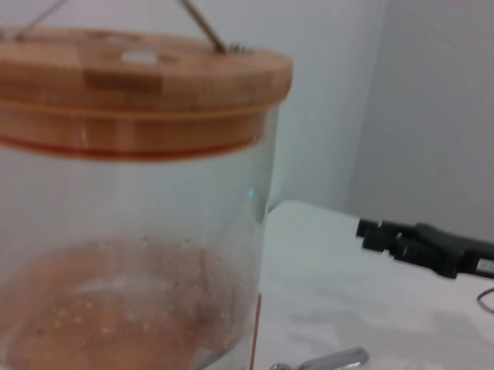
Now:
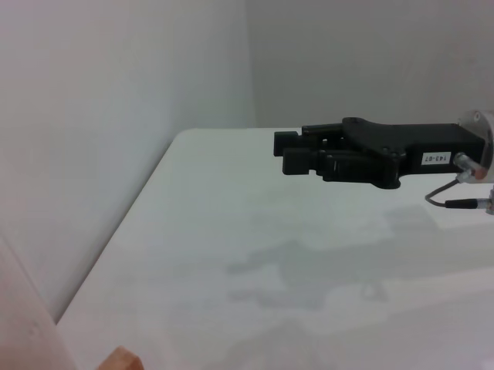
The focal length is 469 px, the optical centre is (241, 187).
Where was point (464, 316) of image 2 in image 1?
out of view
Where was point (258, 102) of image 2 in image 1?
[348, 209]
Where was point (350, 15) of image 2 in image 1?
[451, 158]
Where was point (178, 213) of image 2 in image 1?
[272, 255]
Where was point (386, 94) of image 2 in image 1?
[469, 236]
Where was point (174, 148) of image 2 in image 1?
[278, 211]
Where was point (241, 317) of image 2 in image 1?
[309, 340]
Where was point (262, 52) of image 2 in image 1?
[364, 168]
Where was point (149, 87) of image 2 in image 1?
[276, 157]
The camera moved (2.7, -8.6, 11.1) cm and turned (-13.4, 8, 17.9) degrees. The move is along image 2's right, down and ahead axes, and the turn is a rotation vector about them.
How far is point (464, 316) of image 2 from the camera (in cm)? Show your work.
Same point in image 1: out of view, so can't triangulate
Depth ≈ 37.7 cm
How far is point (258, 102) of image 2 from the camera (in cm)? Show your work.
Same point in image 1: (348, 209)
Lens distortion: small
With the camera's turn undone = (348, 209) rotated by (13.4, -8, -17.9) degrees = (268, 76)
Parallax in y = 76 − 102 = -26 px
Pixels from centre = 76 − 187 = -111 px
Depth = (focal length × move down − pixels from centre × move ahead) ÷ parallax = (469 × (-8.6) − (-111) × 11.1) ÷ (-26) = (-4033.4 − (-1232.1)) ÷ (-26) = -2801.3 ÷ (-26) = 107.7 cm
